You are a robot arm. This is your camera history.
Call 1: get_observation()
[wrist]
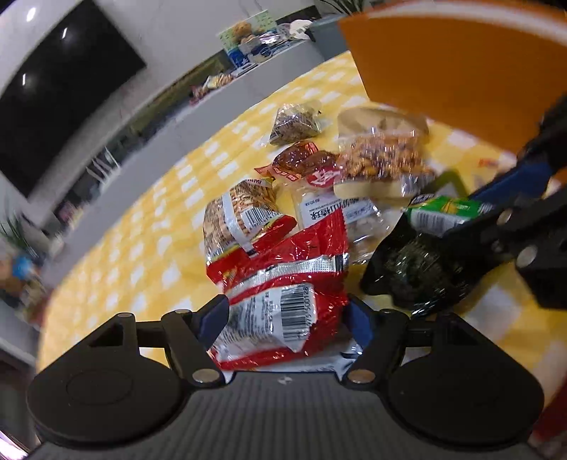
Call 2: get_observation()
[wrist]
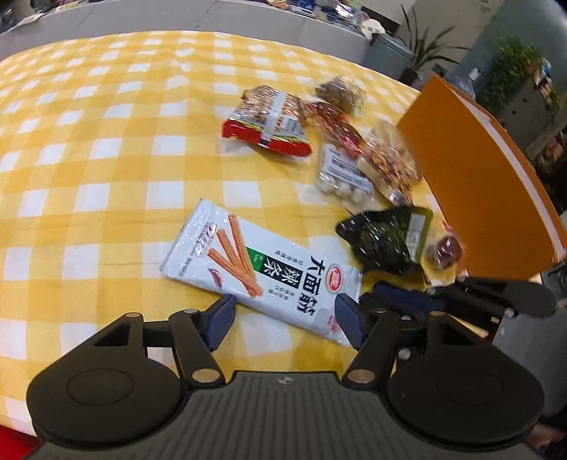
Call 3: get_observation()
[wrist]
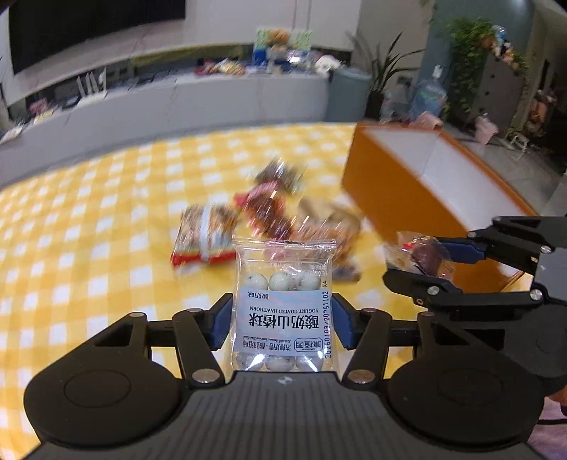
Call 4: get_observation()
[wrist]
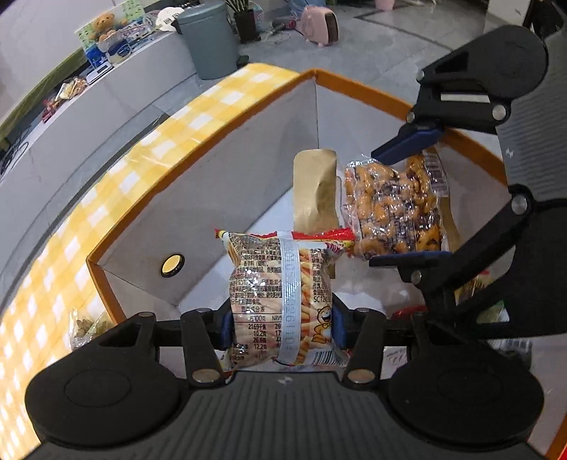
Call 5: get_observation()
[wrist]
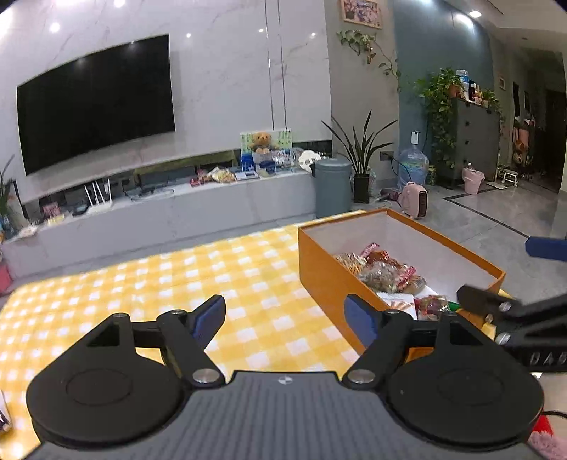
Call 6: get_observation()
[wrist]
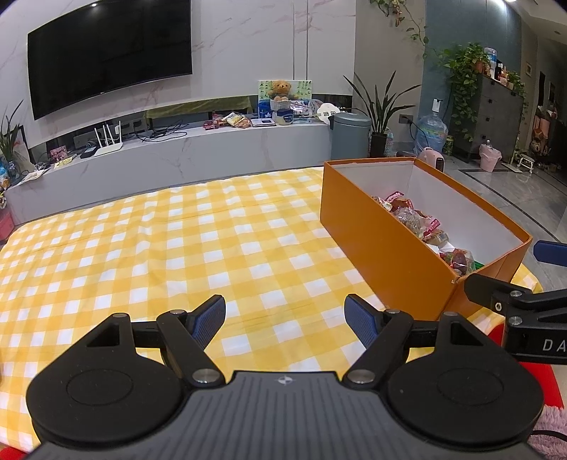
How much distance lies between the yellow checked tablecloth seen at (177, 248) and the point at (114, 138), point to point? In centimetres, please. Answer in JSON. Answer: {"estimate_cm": 152.6}
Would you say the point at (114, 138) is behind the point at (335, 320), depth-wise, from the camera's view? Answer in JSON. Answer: {"estimate": true}
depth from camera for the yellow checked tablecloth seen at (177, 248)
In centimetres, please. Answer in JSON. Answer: {"estimate_cm": 42.5}
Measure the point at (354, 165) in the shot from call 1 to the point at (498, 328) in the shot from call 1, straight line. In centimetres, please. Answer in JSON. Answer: {"estimate_cm": 15.5}
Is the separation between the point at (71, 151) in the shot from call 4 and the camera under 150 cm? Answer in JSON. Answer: {"estimate": true}
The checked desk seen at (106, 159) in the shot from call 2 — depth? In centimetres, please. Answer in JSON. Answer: {"estimate_cm": 18.8}
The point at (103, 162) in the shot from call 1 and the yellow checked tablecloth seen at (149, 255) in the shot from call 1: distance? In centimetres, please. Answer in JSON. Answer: {"estimate_cm": 147.8}
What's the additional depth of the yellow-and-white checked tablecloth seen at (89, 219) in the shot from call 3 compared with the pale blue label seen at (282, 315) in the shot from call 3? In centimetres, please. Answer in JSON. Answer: {"estimate_cm": 20.8}
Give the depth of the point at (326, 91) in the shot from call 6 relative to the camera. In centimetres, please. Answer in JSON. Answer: {"estimate_cm": 173.9}
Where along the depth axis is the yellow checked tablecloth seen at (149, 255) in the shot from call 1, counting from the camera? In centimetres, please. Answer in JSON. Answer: {"estimate_cm": 32.5}
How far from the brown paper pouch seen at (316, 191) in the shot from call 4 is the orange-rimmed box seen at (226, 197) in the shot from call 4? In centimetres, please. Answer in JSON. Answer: {"estimate_cm": 7.1}
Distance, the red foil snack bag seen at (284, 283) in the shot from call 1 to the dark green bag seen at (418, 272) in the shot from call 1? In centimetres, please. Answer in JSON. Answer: {"estimate_cm": 7.4}
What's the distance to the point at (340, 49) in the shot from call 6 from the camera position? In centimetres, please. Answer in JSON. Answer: {"estimate_cm": 156.3}
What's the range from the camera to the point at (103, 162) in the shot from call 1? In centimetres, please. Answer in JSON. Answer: {"estimate_cm": 134.2}
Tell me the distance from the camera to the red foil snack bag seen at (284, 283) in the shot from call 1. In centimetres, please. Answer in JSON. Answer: {"estimate_cm": 14.3}
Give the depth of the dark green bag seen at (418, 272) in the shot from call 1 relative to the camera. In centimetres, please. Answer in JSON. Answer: {"estimate_cm": 12.7}
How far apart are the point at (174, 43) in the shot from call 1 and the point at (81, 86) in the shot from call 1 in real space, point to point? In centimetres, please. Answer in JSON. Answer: {"estimate_cm": 61.4}
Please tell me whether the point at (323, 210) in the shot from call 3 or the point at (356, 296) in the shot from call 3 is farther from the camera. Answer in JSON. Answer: {"estimate": "point at (323, 210) in the shot from call 3"}
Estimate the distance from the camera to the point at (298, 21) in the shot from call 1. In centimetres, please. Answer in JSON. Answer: {"estimate_cm": 122.3}
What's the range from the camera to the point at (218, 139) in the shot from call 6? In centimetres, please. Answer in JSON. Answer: {"estimate_cm": 149.3}
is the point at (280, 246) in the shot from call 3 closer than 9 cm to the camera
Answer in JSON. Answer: {"estimate": false}
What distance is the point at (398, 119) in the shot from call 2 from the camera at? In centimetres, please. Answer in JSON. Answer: {"estimate_cm": 39.6}
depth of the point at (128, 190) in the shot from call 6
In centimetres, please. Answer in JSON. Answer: {"estimate_cm": 146.8}
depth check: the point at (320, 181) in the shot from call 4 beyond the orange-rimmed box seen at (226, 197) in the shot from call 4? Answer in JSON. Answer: {"estimate": false}
